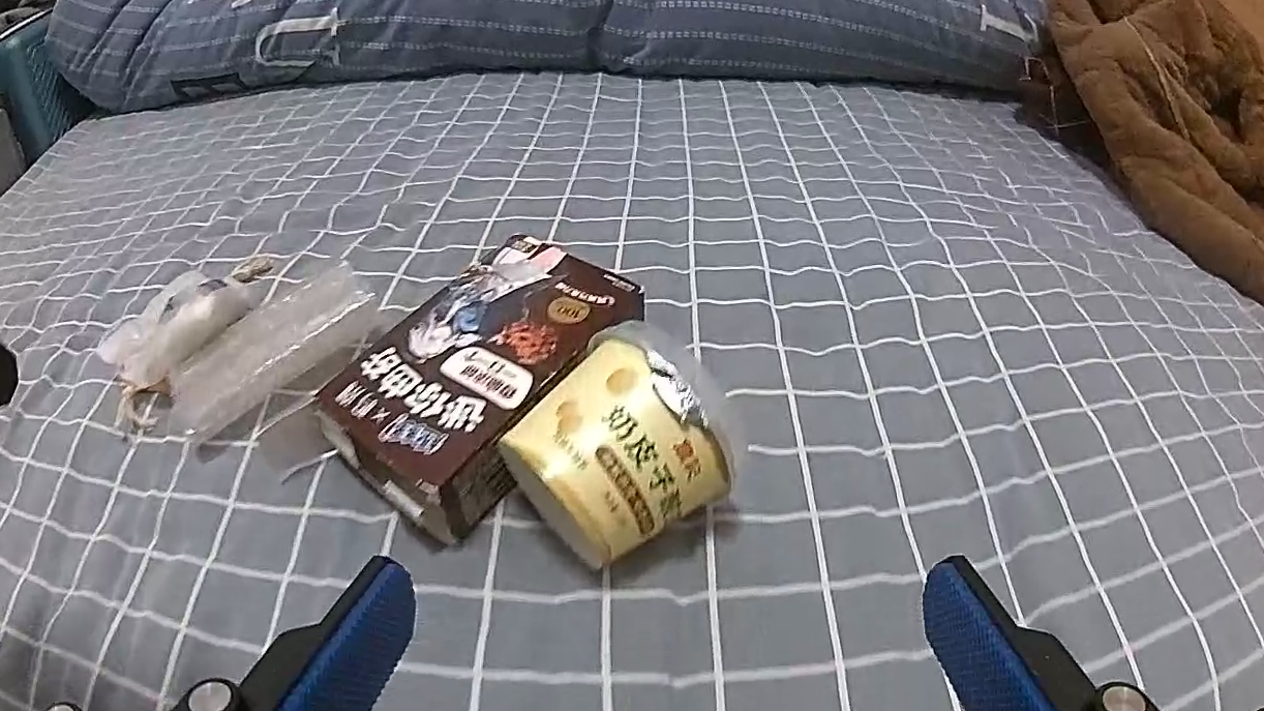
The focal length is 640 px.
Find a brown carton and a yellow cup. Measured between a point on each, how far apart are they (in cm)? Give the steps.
Brown carton: pixel (420, 414), depth ≈ 25.5 cm
Yellow cup: pixel (627, 447), depth ≈ 22.5 cm
Offset across the image ≈ 9.1 cm
Depth offset = 25.5 − 22.5 = 3.0 cm
Total distance = √(offset across the image² + depth offset²) = √(9.1² + 3.0²) = 9.6 cm
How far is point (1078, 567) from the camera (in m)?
0.260
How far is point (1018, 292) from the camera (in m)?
0.414
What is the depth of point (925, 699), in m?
0.223
